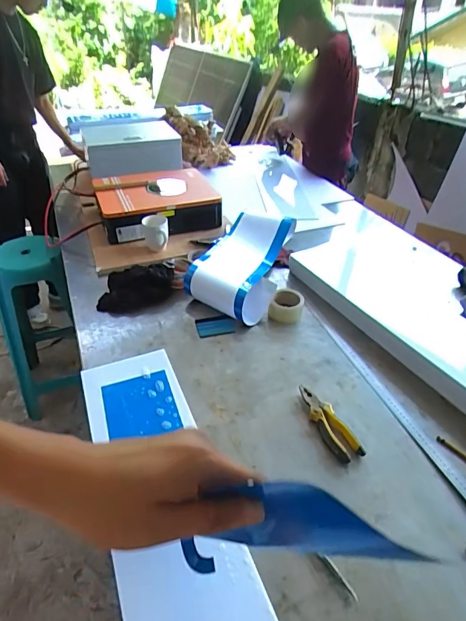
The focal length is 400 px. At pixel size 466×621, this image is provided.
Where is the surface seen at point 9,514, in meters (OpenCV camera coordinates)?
(-0.767, 0.700, 1.378)

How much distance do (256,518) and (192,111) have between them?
269.4 centimetres

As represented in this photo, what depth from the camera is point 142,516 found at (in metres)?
0.235

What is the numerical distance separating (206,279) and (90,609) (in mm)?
1050

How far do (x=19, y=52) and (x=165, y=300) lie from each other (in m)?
1.202

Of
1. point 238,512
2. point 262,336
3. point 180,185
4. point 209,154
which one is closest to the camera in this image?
point 238,512

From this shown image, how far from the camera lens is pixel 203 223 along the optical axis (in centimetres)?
143.1

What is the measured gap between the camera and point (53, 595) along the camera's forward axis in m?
1.226

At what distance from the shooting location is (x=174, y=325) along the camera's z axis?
3.505 ft

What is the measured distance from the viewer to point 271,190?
6.778 ft

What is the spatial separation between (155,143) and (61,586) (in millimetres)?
1627

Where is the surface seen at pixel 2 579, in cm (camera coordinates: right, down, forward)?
(-71.0, 82.9, 123.5)

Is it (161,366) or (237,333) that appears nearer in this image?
(161,366)

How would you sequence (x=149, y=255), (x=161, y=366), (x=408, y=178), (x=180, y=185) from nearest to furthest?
(x=161, y=366)
(x=149, y=255)
(x=180, y=185)
(x=408, y=178)

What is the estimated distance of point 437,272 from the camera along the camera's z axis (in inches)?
80.00

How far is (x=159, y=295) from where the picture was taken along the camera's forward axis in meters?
1.156

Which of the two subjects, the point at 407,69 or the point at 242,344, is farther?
the point at 407,69

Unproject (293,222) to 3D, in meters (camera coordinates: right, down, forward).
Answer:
(0.216, -0.311, 1.420)

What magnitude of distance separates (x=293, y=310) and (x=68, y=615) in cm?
112.4

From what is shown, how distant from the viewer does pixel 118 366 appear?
3.142 ft

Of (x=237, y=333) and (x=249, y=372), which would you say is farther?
(x=237, y=333)

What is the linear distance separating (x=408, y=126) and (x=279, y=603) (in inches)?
86.95

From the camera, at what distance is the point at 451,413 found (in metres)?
0.851
